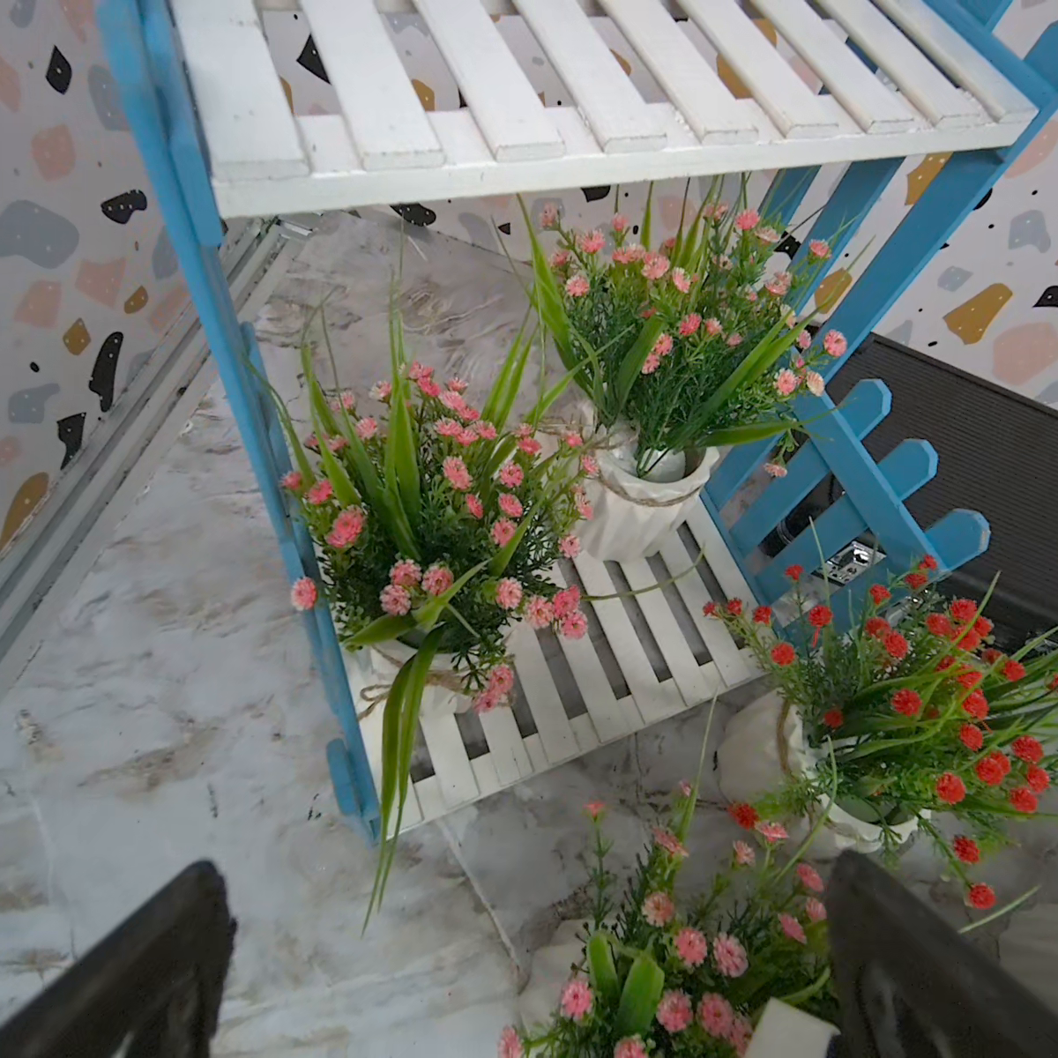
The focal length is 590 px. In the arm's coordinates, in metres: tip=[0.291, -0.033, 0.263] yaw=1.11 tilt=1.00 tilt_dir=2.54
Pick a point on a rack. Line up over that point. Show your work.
Rack: pixel (928, 85)
Spot straight below the gripper: (428, 898)
Error right in the picture ≈ 0.129 m
Error up in the picture ≈ 0.216 m
Picture right, in the arm's axes = (cos(yaw), sin(yaw)) = (cos(1.11), sin(1.11)) = (0.445, 0.896)
Picture up, in the arm's axes = (-sin(yaw), cos(yaw)) = (-0.896, 0.445)
Move = error right · picture right + error up · picture up = 0.129 · (0.445, 0.896) + 0.216 · (-0.896, 0.445) = (-0.136, 0.212) m
Goal = tip + move = (0.291, -0.033) + (-0.136, 0.212) = (0.155, 0.179) m
Length of the move = √((-0.136)² + 0.212²) = 0.252 m
Lined up to begin with (within 0.02 m)? 0.252 ≥ 0.02, so no
